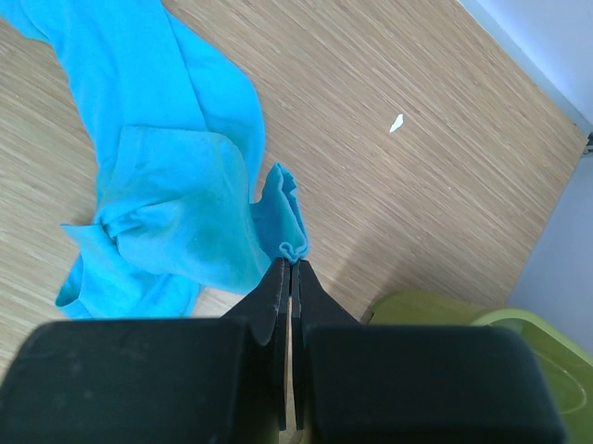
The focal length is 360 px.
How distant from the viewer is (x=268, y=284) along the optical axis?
0.360 ft

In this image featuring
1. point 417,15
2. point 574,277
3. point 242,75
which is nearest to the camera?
point 242,75

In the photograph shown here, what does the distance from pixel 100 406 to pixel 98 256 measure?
0.343m

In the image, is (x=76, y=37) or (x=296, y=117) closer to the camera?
(x=76, y=37)

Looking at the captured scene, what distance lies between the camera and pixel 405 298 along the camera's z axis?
431 mm

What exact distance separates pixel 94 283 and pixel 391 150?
36.8cm

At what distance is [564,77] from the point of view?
0.539 meters

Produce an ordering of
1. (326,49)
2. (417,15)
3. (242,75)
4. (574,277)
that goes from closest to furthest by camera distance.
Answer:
(242,75)
(326,49)
(417,15)
(574,277)

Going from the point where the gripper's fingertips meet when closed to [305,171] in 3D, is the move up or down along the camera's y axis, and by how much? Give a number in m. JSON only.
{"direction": "up", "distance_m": 0.077}

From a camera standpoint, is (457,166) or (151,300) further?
(457,166)

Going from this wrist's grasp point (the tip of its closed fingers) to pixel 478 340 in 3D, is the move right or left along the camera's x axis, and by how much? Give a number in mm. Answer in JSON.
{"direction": "right", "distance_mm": 20}

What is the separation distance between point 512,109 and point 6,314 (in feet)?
2.186

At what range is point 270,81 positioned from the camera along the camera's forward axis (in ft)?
1.340

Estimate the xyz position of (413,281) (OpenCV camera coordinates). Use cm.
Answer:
(15.6, 8.1, 48.7)

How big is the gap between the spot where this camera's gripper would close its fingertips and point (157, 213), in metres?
0.195

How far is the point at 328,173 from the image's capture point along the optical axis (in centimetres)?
43.8

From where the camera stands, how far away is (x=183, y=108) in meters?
0.373

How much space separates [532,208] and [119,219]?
561 mm

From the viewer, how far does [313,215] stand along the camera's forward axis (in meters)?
0.436

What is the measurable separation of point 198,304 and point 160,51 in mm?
267

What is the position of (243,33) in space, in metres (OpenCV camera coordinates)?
(-0.060, -0.207, 0.396)

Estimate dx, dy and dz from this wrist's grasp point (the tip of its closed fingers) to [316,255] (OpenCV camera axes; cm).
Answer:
(2.5, 2.3, 29.1)

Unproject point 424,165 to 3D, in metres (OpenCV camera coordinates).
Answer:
(0.168, -0.075, 0.480)

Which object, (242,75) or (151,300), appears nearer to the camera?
(151,300)

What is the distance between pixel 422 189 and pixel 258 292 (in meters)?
0.423

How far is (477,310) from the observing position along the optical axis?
1.069 ft

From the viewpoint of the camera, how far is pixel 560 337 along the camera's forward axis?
340 millimetres
